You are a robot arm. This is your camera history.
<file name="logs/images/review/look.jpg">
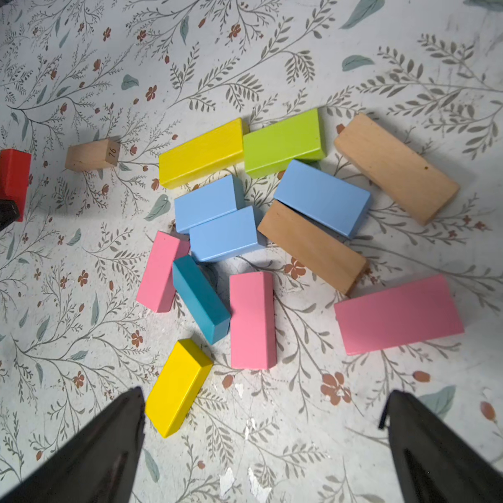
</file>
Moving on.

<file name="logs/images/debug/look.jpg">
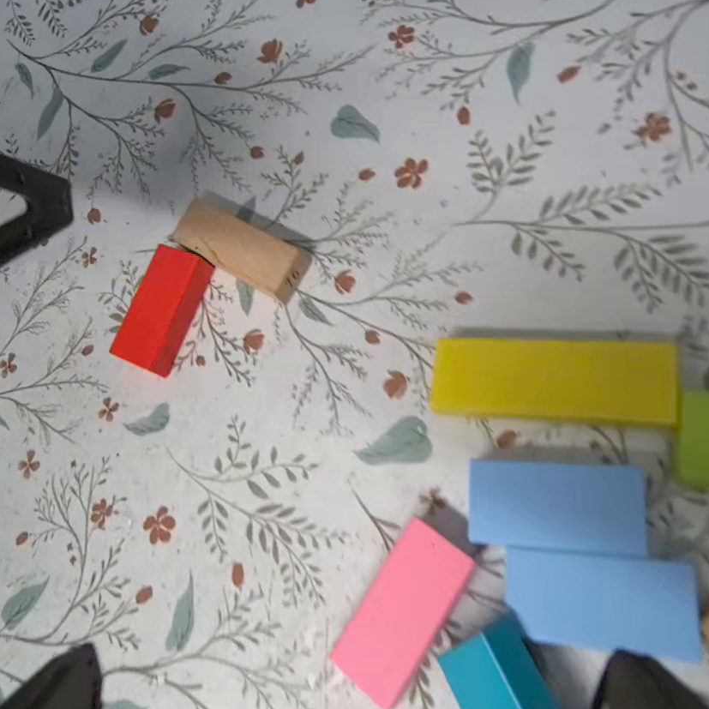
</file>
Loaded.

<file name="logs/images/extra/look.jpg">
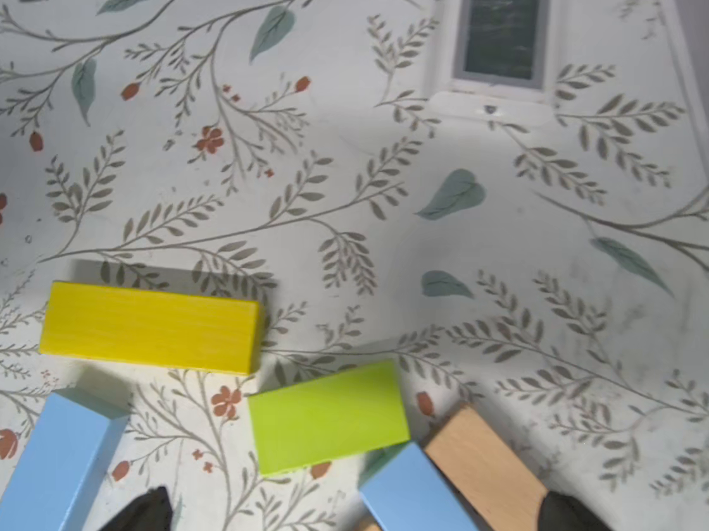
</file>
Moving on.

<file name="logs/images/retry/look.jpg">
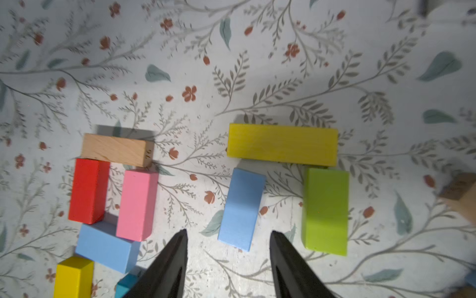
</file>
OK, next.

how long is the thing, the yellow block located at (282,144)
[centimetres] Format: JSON {"answer_cm": 9}
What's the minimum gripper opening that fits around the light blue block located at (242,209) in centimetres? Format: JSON {"answer_cm": 3}
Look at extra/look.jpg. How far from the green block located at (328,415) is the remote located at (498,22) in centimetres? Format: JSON {"answer_cm": 18}
